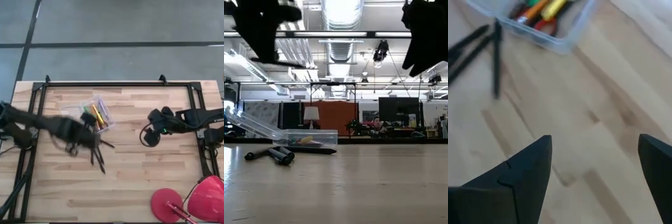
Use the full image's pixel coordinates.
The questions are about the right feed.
1. depth from camera for the box at pixel [549, 38]
[1] 733 mm [2] 465 mm [3] 296 mm [4] 1153 mm
3
2. Please state the horizontal and vertical adjustment that aligns the gripper's axis with the box at pixel [549, 38].
[1] right: 57 mm, up: 52 mm [2] left: 57 mm, down: 52 mm [3] right: 57 mm, down: 52 mm [4] left: 57 mm, up: 52 mm
4
